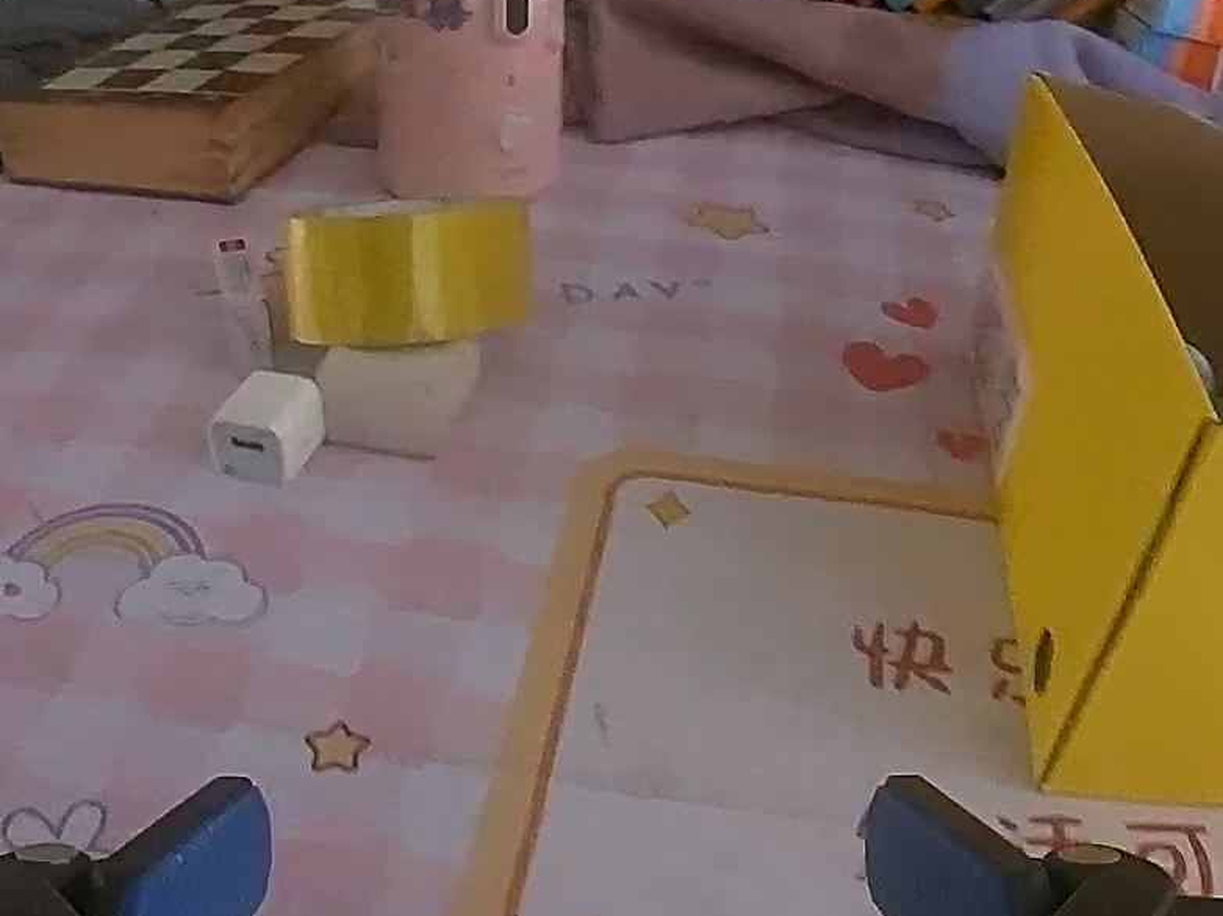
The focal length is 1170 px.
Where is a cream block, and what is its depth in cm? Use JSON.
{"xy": [402, 396], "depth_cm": 36.0}
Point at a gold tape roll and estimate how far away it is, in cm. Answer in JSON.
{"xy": [407, 274], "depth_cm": 36.5}
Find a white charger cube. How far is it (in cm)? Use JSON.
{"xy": [269, 422], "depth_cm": 34.4}
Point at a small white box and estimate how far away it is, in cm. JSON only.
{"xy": [243, 289], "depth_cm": 39.3}
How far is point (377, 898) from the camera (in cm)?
25.0
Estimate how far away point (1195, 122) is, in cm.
34.7
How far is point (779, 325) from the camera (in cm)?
43.9
